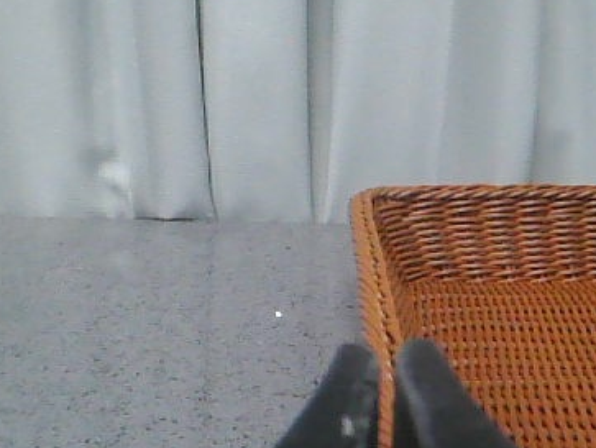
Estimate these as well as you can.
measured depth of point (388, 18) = 61.4 cm
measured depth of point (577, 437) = 33.1 cm
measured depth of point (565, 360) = 39.6 cm
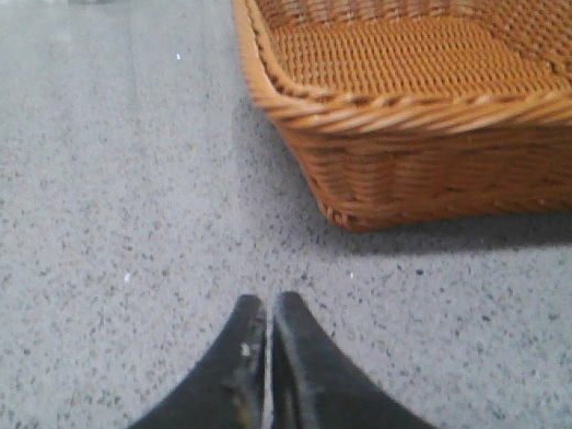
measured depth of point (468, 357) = 17.8 cm
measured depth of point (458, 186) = 21.3 cm
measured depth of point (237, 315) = 9.9 cm
